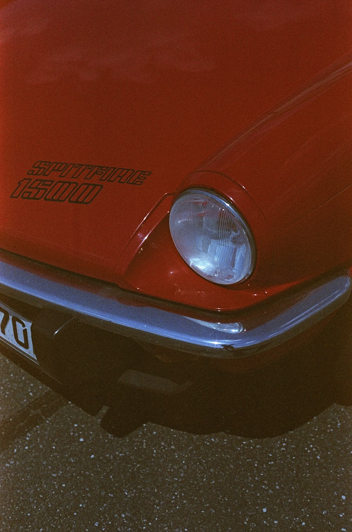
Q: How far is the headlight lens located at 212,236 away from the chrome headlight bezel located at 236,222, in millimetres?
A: 59 millimetres
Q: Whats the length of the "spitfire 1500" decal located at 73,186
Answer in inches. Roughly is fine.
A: 10 inches
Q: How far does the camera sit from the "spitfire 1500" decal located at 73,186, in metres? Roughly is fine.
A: 1.40 metres
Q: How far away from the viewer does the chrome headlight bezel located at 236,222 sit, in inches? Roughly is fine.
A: 48 inches
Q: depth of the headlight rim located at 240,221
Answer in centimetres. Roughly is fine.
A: 121 centimetres
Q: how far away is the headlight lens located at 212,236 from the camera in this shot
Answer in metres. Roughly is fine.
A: 1.25 metres
